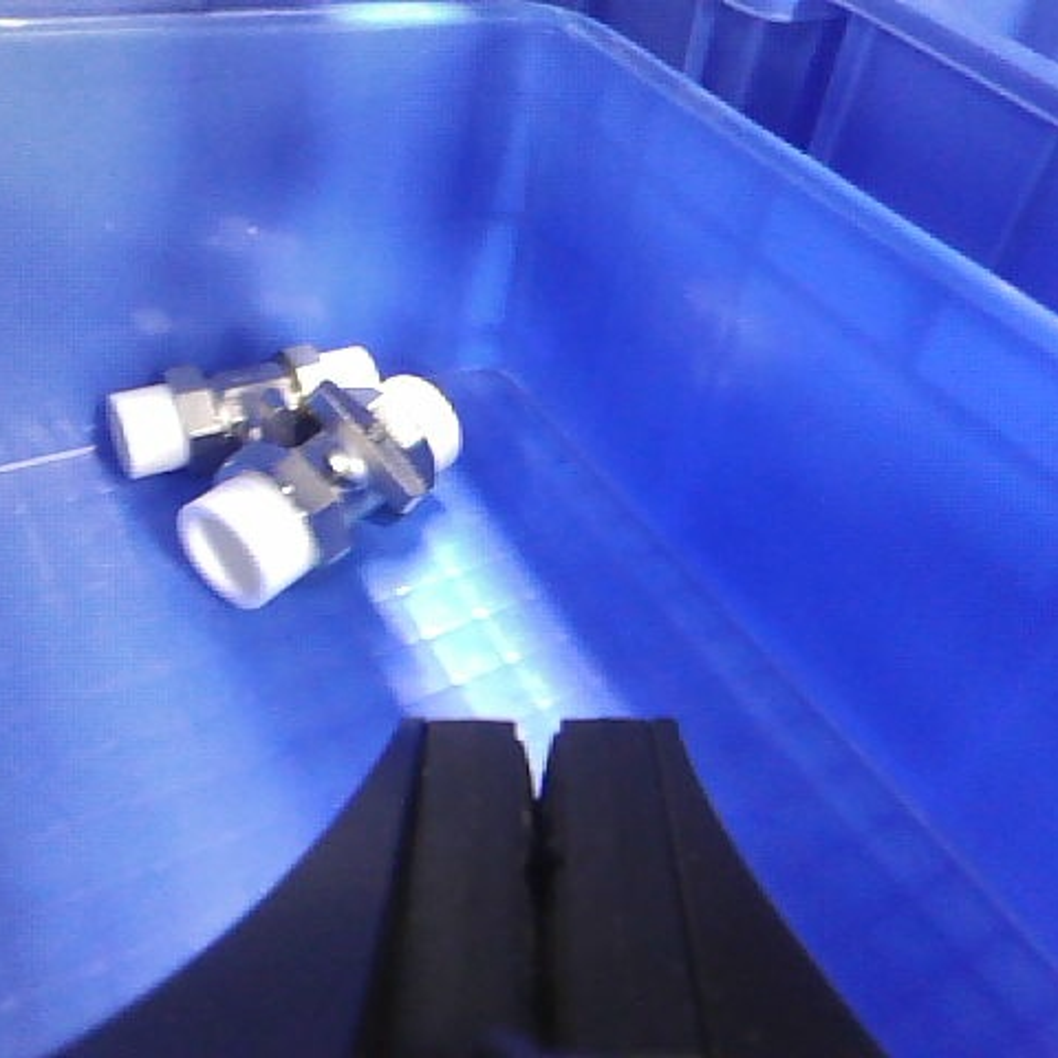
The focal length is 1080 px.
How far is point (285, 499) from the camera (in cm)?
32.8
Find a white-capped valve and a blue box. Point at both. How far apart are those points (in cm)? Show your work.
White-capped valve: at (281, 512), depth ≈ 32.7 cm
Blue box: at (799, 494), depth ≈ 34.4 cm
Offset across the image ≈ 16.1 cm
Depth offset = 34.4 - 32.7 = 1.7 cm
Straight-line distance = √(offset across the image² + depth offset²) = √(16.1² + 1.7²) = 16.2 cm
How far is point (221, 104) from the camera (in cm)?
34.8
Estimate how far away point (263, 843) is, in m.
0.291
